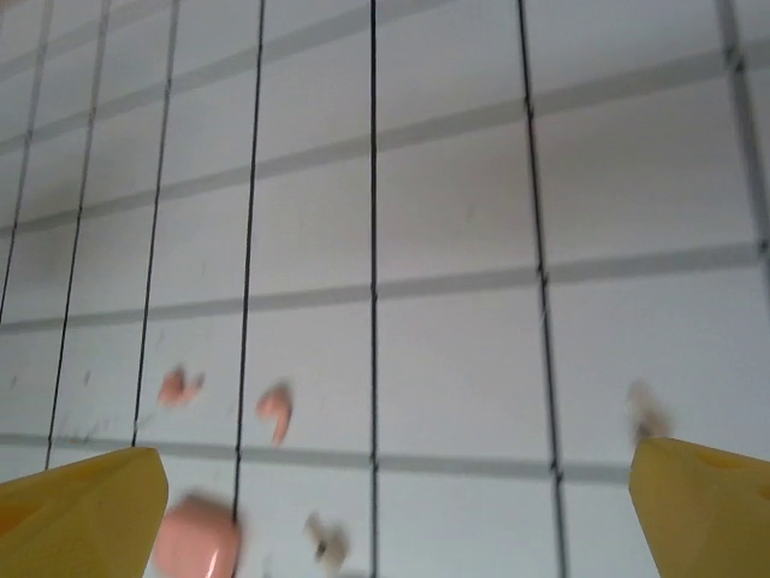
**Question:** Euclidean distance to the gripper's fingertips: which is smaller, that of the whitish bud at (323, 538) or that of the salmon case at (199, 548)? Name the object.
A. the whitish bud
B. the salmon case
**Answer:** A

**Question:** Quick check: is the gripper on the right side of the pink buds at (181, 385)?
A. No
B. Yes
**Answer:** B

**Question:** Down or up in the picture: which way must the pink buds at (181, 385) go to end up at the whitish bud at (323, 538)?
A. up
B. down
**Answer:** B

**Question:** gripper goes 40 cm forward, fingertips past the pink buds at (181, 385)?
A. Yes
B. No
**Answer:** A

